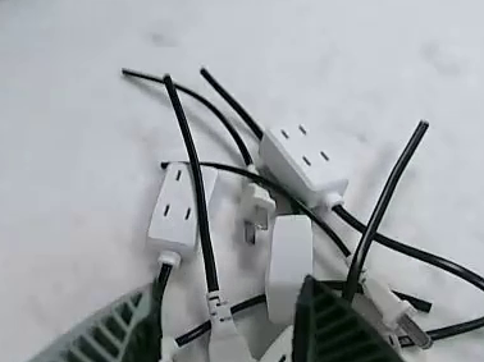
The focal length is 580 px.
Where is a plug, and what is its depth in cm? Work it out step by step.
Pixel: (297, 157)
Edges: (268, 131), (343, 195)
Apparent size = √((343 - 268)² + (195 - 131)²) = 99 px
Actual size ≈ 4.8 cm
Depth = focal length · actual size / apparent size = 580 · 4.8 / 99 = 28.1 cm
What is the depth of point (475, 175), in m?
0.29
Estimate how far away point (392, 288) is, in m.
0.27
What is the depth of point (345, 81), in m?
0.33
